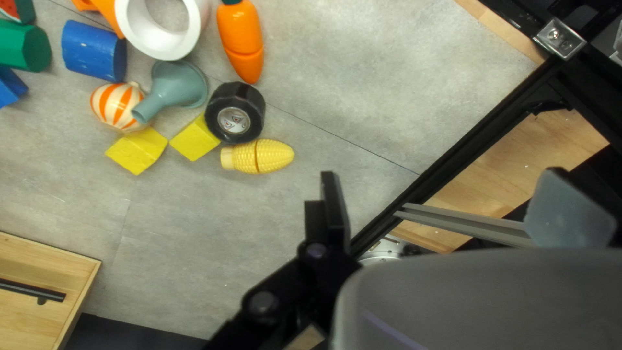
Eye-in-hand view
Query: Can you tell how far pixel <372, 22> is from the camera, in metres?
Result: The depth is 0.298 m.
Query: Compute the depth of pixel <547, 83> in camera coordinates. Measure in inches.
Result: 12.0 in or so.
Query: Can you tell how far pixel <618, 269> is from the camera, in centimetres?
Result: Approximately 7.6 cm.
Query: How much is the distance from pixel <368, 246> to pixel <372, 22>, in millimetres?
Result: Approximately 309 mm.
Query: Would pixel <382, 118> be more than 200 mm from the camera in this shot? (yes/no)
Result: yes
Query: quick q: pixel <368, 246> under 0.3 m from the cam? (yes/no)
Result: no
